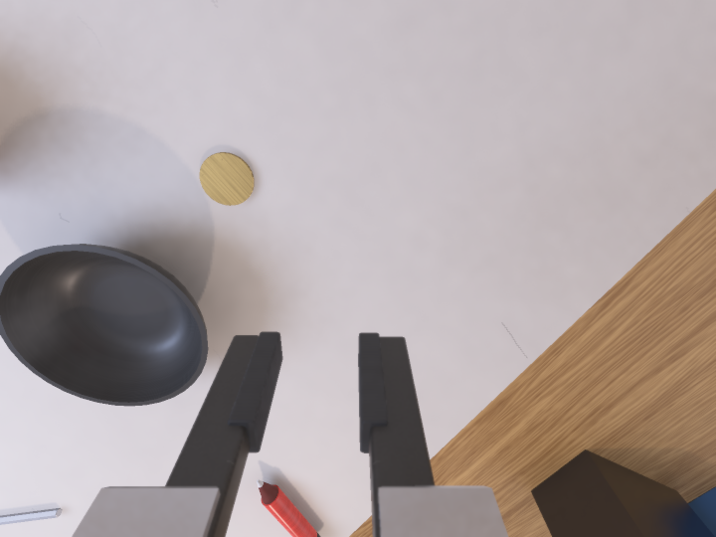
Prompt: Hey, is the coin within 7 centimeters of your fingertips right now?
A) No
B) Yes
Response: A) No

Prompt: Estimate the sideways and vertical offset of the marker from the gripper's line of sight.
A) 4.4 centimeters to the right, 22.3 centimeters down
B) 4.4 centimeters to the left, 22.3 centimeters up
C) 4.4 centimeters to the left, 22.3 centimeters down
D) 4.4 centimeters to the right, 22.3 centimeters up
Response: C) 4.4 centimeters to the left, 22.3 centimeters down

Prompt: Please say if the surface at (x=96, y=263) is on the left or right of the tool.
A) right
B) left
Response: B) left

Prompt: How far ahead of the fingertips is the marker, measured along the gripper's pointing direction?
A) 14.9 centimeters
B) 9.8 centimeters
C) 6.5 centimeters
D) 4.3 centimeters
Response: C) 6.5 centimeters

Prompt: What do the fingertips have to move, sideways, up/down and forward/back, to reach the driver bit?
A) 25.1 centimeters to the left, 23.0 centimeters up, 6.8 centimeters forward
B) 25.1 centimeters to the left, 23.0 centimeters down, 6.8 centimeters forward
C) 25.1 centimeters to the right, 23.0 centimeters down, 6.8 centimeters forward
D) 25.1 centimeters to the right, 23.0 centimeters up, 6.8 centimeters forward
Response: B) 25.1 centimeters to the left, 23.0 centimeters down, 6.8 centimeters forward

